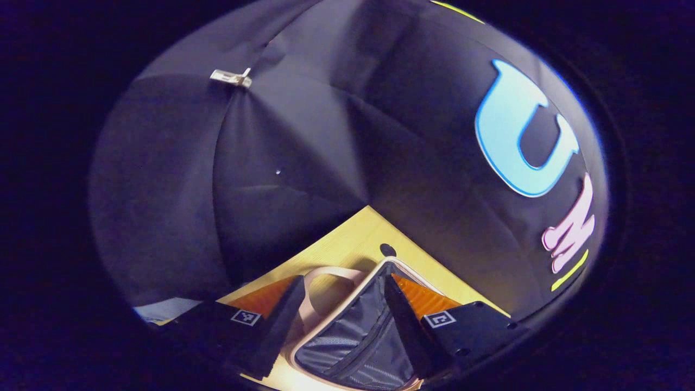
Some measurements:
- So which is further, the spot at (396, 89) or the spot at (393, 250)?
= spot at (393, 250)
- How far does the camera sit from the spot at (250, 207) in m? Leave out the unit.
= 0.411
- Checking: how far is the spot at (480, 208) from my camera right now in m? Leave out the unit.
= 0.317
